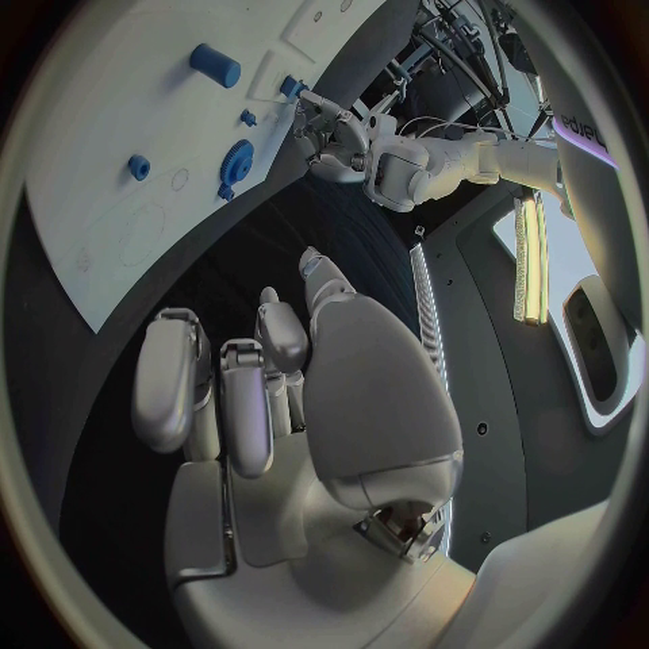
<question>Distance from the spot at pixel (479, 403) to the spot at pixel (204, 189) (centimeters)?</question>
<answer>around 167.8 cm</answer>
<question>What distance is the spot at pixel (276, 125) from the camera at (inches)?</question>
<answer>around 9.1 in</answer>
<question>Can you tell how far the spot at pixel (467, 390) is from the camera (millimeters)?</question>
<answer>around 1126 mm</answer>
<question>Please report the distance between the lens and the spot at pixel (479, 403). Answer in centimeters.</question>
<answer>around 99.4 cm</answer>
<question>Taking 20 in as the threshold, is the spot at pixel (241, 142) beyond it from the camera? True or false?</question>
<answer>false</answer>
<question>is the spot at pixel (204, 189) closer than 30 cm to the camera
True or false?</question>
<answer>true</answer>
